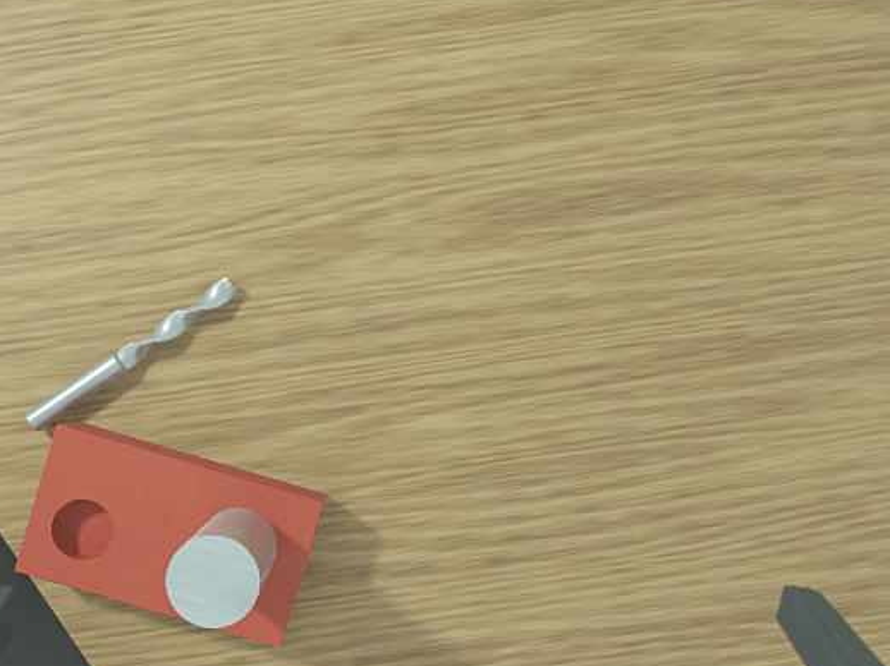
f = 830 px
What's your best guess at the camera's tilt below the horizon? 83°
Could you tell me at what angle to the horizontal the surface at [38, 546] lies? 0°
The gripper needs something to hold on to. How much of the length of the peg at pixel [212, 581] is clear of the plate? 6.6 cm
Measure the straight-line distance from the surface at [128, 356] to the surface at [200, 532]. 11.1 cm
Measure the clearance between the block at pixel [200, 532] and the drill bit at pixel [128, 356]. 0.5 cm
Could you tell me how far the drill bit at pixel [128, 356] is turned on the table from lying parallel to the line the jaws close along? 34°
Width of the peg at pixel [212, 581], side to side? 3.3 cm
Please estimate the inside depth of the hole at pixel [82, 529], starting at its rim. 1.0 cm
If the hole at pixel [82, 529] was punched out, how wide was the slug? 2.7 cm
